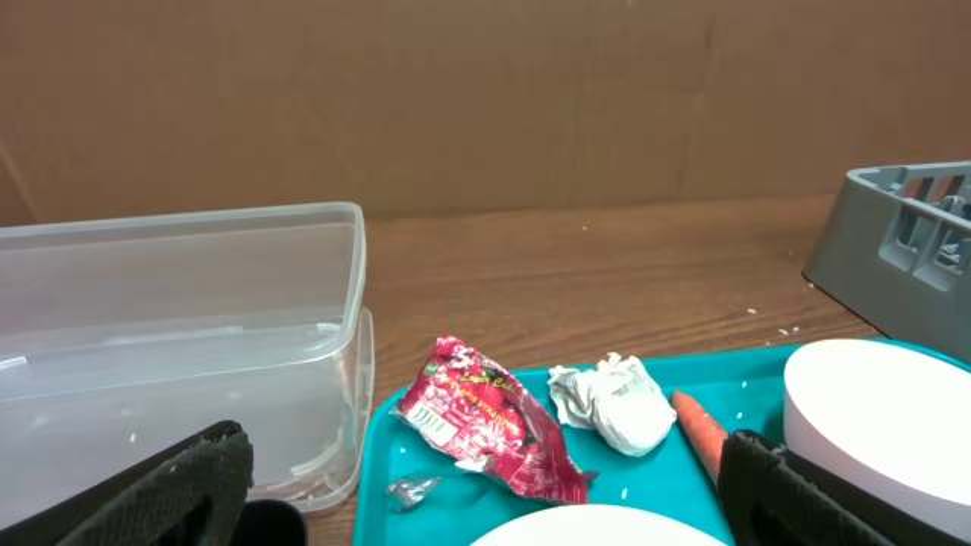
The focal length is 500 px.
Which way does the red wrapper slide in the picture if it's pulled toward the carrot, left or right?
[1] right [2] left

1

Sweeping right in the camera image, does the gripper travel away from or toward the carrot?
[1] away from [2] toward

2

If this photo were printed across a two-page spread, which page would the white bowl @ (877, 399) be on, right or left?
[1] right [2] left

1

